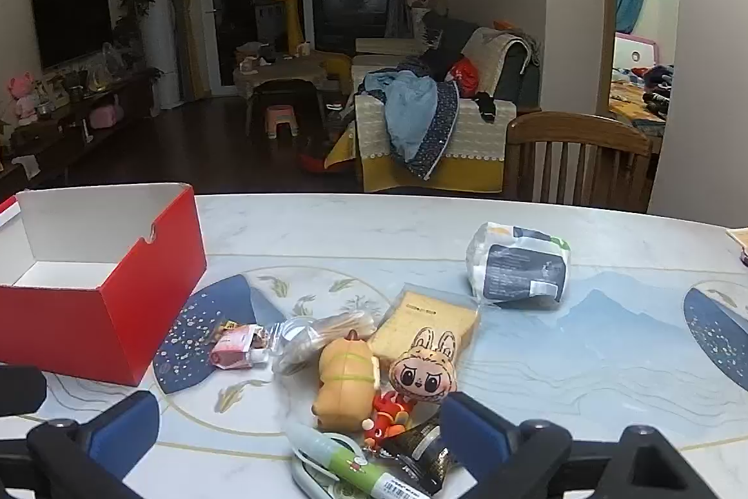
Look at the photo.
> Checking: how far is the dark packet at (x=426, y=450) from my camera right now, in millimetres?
The depth is 310 millimetres.
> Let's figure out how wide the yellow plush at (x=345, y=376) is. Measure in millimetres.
I'd put it at 46 millimetres.
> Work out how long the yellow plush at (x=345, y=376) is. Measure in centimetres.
Around 7.4 centimetres long.
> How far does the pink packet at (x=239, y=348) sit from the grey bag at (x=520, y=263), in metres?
Around 0.298 metres.
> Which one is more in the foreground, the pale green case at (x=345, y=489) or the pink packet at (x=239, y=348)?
The closer one is the pale green case.
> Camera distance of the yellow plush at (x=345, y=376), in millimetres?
I'd estimate 351 millimetres.
